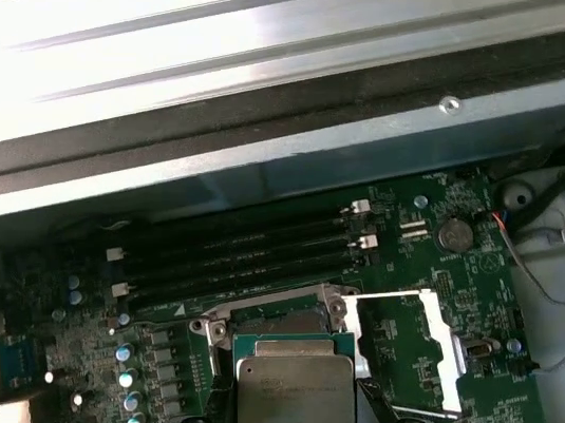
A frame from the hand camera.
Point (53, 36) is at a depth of 287 millimetres.
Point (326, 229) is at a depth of 250 millimetres.
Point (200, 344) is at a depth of 244 millimetres.
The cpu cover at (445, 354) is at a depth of 194 millimetres.
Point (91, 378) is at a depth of 241 millimetres.
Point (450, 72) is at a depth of 107 millimetres.
